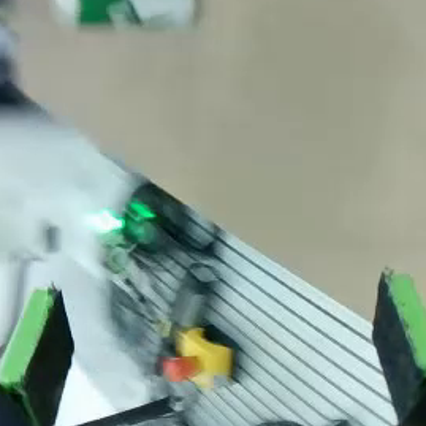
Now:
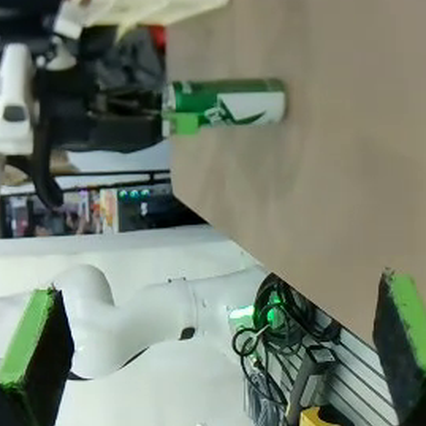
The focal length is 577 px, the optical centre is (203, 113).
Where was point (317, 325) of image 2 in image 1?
[192, 240]
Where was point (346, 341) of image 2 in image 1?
[227, 258]
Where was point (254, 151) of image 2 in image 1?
[143, 55]
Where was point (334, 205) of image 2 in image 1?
[256, 126]
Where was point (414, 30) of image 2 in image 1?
out of view
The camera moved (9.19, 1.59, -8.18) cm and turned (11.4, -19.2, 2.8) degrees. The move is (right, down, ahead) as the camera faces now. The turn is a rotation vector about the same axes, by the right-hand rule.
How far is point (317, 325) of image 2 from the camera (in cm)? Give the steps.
In image 1: (192, 240)
Lens distortion: too large to triangulate
Depth by eye ≈ 86.5 cm
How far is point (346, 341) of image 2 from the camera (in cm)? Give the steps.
In image 1: (227, 258)
Lens distortion: too large to triangulate
Depth by eye ≈ 78.4 cm
